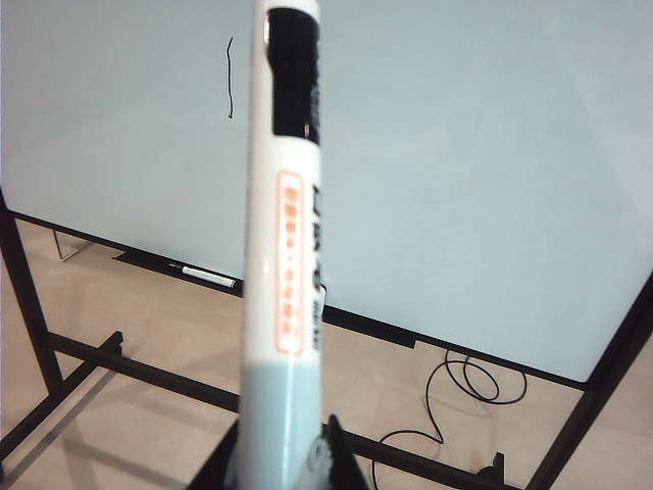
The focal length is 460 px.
Need depth of the marker pen located at (281, 265) from the camera. I need it in centimetres.

roughly 8.8 centimetres

Is the gap between the camera and the surface at (311, 240) smaller than 17 centimetres? Reply YES or NO.

YES

What's the distance to the surface at (425, 159) from the camera position? I need it in centimetres.

roughly 65.2 centimetres

Which is nearer to us in this shot, the surface at (158, 299) or the surface at (222, 167)?

the surface at (222, 167)

What distance is the surface at (168, 435) from the camera at? I need it in centimetres.

roughly 136.4 centimetres

Could you estimate how far the surface at (273, 381) is from the camera? I need it in centimetres.

roughly 8.3 centimetres

For this image, determine the depth of the surface at (240, 228). I need it in centimetres.

roughly 82.2 centimetres

Give an estimate of the distance between the surface at (168, 435) and the marker pen located at (281, 265). I need it in centimetres.

roughly 146.9 centimetres

